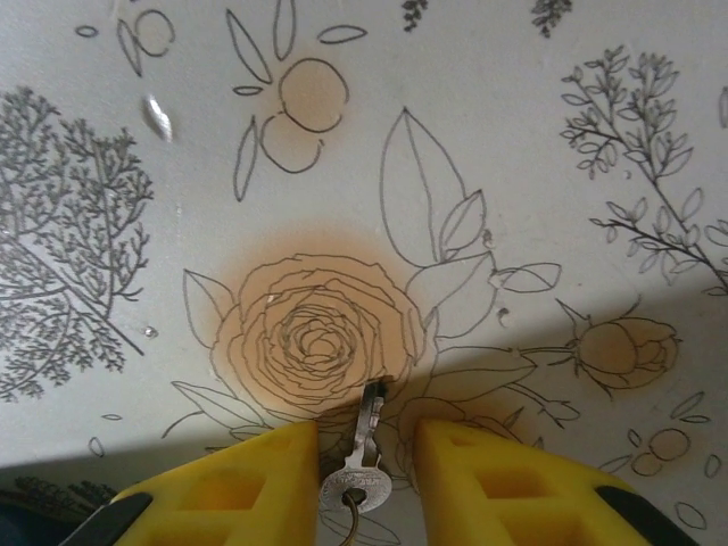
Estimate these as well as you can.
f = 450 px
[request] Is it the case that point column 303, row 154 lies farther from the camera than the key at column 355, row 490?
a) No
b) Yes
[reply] a)
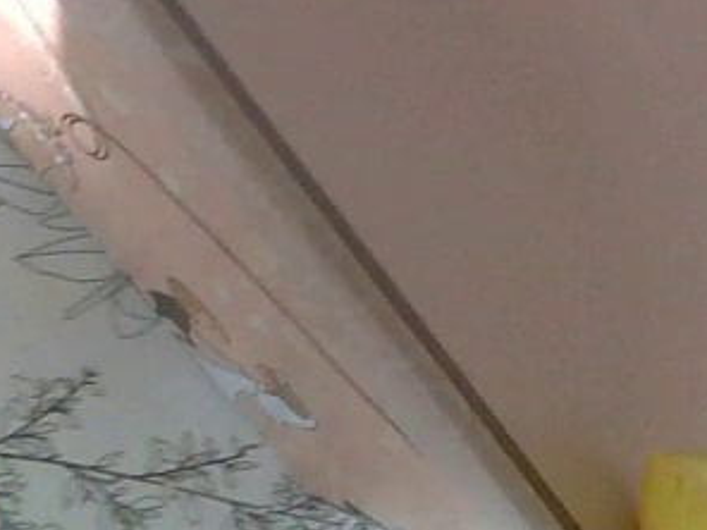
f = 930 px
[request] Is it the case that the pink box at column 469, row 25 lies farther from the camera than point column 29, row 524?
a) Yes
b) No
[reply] b)
